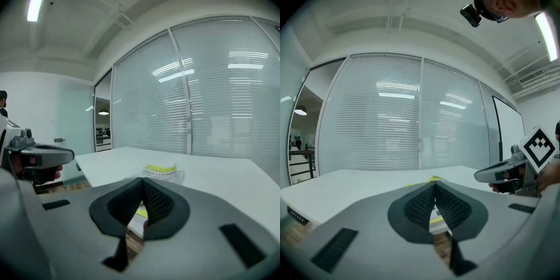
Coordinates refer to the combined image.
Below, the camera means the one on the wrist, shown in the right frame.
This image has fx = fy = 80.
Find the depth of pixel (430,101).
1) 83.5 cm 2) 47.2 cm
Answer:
1
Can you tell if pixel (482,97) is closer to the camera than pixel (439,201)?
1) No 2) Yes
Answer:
1
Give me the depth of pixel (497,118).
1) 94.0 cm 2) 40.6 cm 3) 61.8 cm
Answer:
3
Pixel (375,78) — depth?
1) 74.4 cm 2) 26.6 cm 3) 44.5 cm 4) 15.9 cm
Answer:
1
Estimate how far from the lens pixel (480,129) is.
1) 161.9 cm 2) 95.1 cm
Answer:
2
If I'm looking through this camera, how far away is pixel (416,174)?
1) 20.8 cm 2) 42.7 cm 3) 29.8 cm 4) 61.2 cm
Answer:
4
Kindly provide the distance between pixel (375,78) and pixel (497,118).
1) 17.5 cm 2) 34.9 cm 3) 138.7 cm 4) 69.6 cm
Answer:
3
